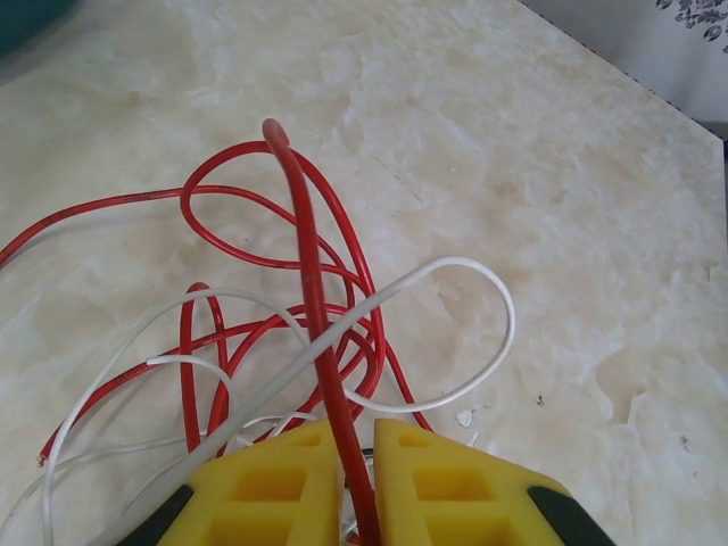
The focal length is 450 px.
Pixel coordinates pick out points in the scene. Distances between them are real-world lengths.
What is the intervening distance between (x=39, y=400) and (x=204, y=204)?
100 millimetres

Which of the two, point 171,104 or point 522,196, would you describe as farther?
point 522,196

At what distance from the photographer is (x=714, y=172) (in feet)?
1.293

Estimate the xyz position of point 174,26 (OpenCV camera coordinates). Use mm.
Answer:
(-105, -144, 255)

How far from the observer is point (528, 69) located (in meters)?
0.374

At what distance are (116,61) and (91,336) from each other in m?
0.151

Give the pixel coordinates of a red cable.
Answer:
[305,250]

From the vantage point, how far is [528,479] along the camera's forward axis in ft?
0.217

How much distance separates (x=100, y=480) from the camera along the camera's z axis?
0.457ft

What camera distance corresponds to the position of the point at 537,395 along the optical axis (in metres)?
0.211

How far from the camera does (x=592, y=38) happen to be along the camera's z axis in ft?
1.655

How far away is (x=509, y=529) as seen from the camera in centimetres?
5.8

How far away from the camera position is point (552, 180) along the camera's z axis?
304 millimetres

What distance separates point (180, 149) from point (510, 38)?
1.056 feet

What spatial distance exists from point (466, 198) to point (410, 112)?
72 millimetres

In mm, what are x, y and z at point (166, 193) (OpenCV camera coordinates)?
(-82, -36, 193)

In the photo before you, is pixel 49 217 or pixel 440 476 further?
pixel 49 217

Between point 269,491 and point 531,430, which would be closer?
point 269,491
